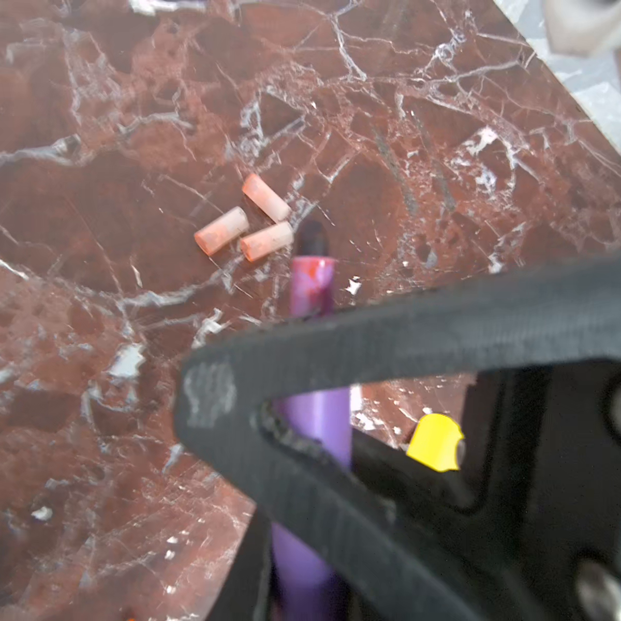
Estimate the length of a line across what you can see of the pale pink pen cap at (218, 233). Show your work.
Actual size ~ 3.8 cm
Endpoints: (199, 246), (246, 215)
Apparent size = sqrt((246 - 199)**2 + (246 - 215)**2) = 56 px
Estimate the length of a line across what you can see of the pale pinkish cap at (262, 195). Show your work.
Actual size ~ 4.0 cm
Endpoints: (246, 179), (286, 218)
Apparent size = sqrt((286 - 246)**2 + (218 - 179)**2) = 56 px
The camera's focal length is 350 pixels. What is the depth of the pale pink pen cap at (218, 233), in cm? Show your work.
Depth = focal length * actual size / apparent size = 350 * 3.8 / 56 = 23.8 cm
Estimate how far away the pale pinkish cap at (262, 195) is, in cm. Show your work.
Depth = focal length * actual size / apparent size = 350 * 4.0 / 56 = 25.0 cm
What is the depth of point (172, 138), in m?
0.26
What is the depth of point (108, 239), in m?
0.23
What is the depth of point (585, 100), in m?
0.44
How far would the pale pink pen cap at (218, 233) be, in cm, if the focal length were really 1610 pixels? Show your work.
Depth = focal length * actual size / apparent size = 1610 * 3.8 / 56 = 109.2 cm
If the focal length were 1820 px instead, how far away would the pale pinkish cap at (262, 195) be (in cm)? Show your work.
Depth = focal length * actual size / apparent size = 1820 * 4.0 / 56 = 130.0 cm
